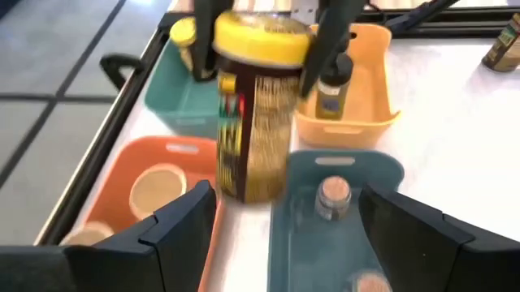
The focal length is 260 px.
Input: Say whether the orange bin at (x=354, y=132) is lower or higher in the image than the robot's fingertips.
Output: Higher
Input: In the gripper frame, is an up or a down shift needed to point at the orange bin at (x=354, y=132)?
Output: Down
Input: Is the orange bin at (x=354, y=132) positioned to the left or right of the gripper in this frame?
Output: Right
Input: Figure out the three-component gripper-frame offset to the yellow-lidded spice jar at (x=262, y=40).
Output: Left by 10 millimeters; up by 60 millimeters; forward by 21 millimeters
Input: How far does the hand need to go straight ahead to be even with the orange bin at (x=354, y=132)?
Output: 232 millimeters
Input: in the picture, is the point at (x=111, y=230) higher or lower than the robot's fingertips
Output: Lower
